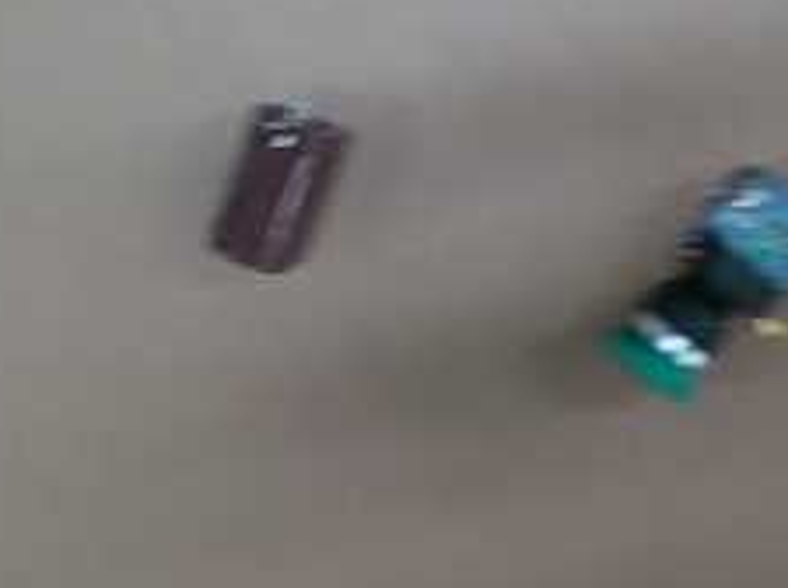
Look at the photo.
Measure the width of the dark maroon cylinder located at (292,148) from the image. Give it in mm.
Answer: 31 mm.
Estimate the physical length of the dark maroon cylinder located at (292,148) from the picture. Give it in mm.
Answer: 56 mm.
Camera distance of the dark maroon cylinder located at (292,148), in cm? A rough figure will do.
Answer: 44 cm.
